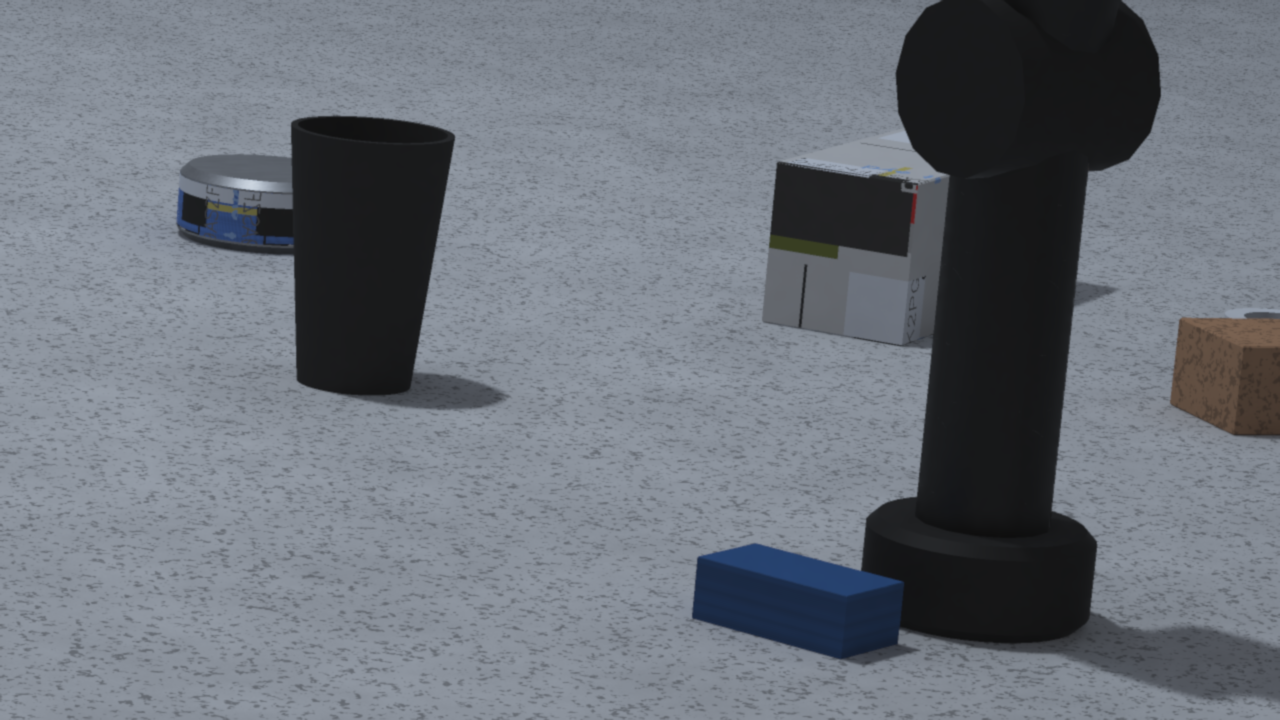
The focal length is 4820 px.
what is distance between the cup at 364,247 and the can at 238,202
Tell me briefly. Estimated: 0.32 m.
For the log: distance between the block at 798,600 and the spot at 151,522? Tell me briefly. 0.26 m or so.
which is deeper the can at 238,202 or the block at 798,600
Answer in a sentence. The can is further.
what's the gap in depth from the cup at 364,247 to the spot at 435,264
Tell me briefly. Just about 0.33 m.
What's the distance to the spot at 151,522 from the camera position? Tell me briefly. 1.77 m from the camera.
